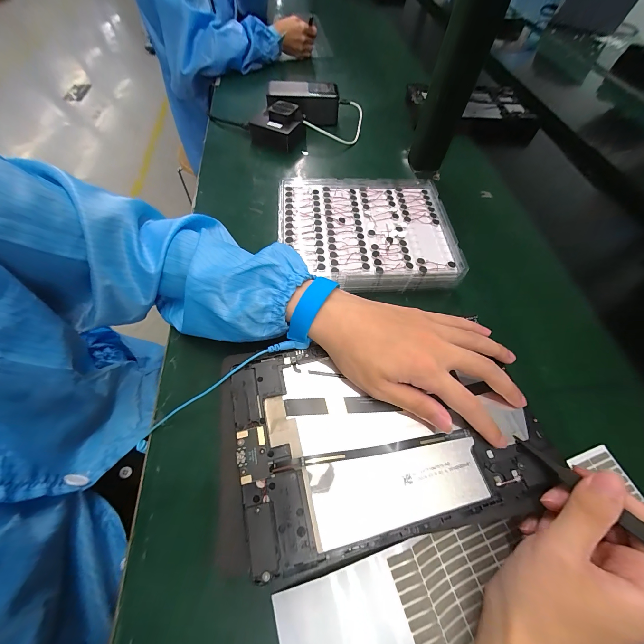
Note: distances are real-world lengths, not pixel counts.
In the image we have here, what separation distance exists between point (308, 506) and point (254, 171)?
0.467 m

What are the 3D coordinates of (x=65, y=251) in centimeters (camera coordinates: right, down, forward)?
(-21.5, -5.9, 23.2)

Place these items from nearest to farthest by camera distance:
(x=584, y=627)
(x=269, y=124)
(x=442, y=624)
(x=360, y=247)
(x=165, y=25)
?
(x=584, y=627), (x=442, y=624), (x=360, y=247), (x=269, y=124), (x=165, y=25)

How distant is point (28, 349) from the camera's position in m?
0.222

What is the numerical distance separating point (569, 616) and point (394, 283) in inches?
10.56

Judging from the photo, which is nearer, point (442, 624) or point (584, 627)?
point (584, 627)

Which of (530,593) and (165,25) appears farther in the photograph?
(165,25)

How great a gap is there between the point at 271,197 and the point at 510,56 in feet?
5.115

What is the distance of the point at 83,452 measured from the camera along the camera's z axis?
0.279 metres

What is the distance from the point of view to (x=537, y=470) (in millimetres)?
206

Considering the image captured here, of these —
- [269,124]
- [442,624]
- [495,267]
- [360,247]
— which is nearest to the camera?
[442,624]

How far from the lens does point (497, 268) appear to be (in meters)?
0.418

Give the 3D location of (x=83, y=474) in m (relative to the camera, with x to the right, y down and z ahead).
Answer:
(-0.226, 0.144, 0.262)

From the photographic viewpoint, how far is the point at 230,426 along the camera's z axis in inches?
8.47

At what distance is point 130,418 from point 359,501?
30.1cm

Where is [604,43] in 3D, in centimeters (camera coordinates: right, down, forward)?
(94.0, -92.6, 92.1)

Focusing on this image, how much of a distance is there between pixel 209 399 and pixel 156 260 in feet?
0.474

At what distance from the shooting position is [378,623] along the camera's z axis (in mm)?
184

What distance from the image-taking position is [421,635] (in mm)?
183

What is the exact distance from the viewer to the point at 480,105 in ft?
1.923

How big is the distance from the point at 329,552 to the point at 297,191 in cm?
38.3

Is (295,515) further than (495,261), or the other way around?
(495,261)

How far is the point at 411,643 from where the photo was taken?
0.181m
